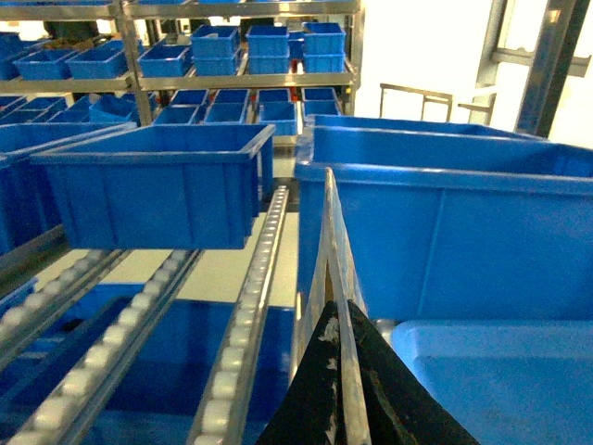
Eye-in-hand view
Question: What distance is the conveyor at (260, 278) from the camera at? (in inches) Just the number.
Answer: 23.6

Question: Compute the depth of the surface at (50, 252) in camera coordinates. (in inches) Just the number.
Answer: 25.7

Question: Identify whichever of the surface at (53, 255) and the surface at (528, 195) lies farther from the camera.
Answer: surface at (53, 255)

